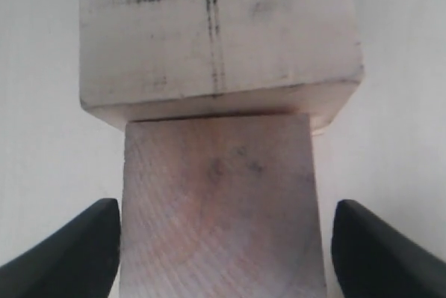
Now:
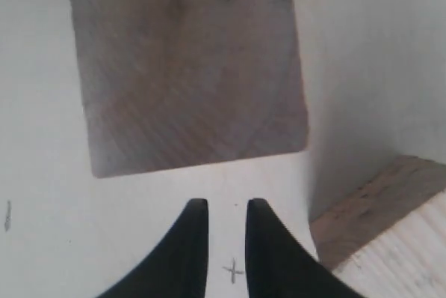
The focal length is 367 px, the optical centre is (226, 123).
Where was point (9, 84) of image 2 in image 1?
[41, 195]
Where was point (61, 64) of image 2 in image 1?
[94, 182]
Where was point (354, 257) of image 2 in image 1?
out of view
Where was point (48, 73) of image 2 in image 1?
[80, 188]
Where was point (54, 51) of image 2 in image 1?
[90, 169]
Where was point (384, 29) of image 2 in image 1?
[394, 190]
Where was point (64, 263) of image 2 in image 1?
out of view
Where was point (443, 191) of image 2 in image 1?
out of view
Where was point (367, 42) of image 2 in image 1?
[378, 199]
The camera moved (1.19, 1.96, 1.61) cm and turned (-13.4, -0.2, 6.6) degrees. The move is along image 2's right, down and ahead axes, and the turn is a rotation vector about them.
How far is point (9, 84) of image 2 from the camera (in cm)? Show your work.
In image 1: (41, 195)
Lens distortion: small
Without the rotation = (41, 195) rotated by (13.4, 0.2, -6.6) degrees = (51, 128)
Shift in y = 128 - 84 = 44 px
Pixels from centre = 128 - 123 = 5 px
Depth = (focal length * move down - pixels from centre * move ahead) / shift = (367 * 1.96 - 5 * 1.61) / 44 = (719.32 - 8.05) / 44 = 711.27 / 44 = 16.2 cm
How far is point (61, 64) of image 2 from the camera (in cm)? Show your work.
In image 1: (94, 182)
Lens distortion: small
Without the rotation = (94, 182) rotated by (13.4, 0.2, -6.6) degrees = (100, 110)
Shift in y = 110 - 64 = 46 px
Pixels from centre = 110 - 123 = -13 px
Depth = (focal length * move down - pixels from centre * move ahead) / shift = (367 * 1.96 - (-13) * 1.61) / 46 = (719.32 - (-20.93)) / 46 = 740.25 / 46 = 16.1 cm
